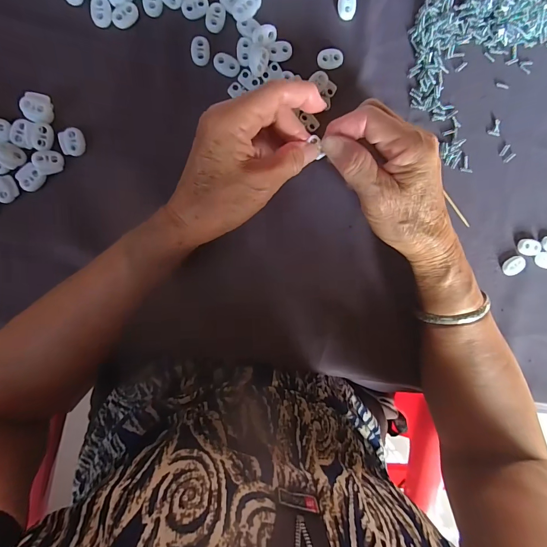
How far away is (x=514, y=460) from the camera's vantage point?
0.907 feet

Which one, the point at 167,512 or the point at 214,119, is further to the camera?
the point at 214,119

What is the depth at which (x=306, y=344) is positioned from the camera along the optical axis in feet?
1.038

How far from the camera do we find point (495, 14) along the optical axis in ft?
0.976

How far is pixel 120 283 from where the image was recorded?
232 millimetres

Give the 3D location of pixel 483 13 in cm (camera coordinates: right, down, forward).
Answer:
(19.0, -23.6, 29.8)

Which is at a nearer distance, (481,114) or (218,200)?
(218,200)

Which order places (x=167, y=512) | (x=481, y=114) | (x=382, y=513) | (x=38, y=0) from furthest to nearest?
(x=481, y=114) > (x=38, y=0) > (x=382, y=513) > (x=167, y=512)

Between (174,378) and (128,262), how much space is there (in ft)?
0.501

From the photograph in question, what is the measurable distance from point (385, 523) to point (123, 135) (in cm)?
33.6

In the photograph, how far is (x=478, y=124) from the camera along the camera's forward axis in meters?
0.314

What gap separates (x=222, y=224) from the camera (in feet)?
0.743

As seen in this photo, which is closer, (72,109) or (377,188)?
(377,188)

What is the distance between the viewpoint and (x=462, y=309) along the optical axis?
265mm

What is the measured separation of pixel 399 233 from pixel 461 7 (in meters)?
0.231

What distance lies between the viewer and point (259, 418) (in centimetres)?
26.7

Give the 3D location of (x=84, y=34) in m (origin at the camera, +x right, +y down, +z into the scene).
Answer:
(-0.154, -0.195, 0.267)

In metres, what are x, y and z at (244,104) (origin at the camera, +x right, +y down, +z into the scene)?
(-0.018, -0.107, 0.209)

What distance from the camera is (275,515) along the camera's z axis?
0.618 feet

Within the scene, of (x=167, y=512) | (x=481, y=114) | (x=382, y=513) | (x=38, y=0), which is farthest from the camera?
(x=481, y=114)

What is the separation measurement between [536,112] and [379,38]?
0.555 ft

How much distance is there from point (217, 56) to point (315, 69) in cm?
8.4

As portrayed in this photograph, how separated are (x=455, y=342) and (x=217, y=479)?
0.694ft
